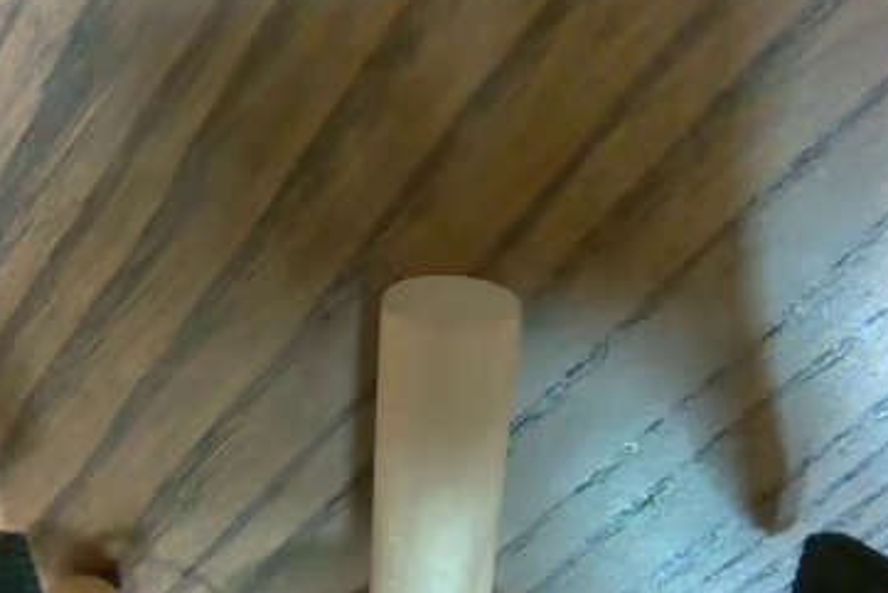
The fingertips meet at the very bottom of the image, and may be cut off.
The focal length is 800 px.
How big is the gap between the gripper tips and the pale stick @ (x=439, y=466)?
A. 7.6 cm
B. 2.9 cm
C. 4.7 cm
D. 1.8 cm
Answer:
D
